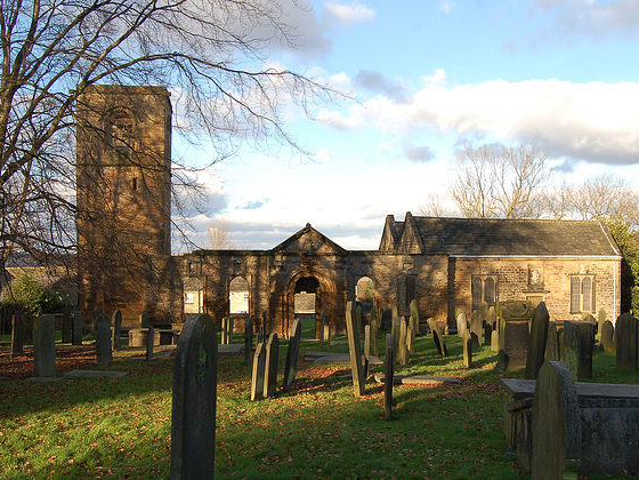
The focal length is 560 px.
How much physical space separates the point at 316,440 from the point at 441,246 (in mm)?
24159

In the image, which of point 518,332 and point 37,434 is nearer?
point 37,434

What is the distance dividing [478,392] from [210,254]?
702 inches

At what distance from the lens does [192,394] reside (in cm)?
467

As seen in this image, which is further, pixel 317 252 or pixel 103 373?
pixel 317 252

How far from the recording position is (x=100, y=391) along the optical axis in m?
10.5

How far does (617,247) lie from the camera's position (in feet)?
103

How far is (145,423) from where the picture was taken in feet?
26.7

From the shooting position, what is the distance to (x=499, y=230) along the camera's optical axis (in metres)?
32.4

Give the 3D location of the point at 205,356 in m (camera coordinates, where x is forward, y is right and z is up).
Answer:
(4.86, -0.99, -1.01)

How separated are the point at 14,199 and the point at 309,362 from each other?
8.36m

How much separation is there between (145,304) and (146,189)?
15.1 meters

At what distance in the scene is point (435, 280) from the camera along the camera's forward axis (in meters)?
27.9

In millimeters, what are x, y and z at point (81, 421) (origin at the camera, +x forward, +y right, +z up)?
(8267, -3549, -2698)

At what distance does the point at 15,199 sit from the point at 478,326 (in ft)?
49.2

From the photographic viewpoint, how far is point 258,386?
10.1 metres

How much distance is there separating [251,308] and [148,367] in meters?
12.5

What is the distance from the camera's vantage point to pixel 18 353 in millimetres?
16027

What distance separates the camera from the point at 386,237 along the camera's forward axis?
123ft

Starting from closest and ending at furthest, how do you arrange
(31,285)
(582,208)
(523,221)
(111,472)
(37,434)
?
1. (111,472)
2. (37,434)
3. (31,285)
4. (523,221)
5. (582,208)

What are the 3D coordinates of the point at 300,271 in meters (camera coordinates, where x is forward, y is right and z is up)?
(26.59, -0.90, -1.50)

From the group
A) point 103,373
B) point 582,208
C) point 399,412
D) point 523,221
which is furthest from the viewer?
point 582,208

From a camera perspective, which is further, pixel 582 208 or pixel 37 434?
pixel 582 208
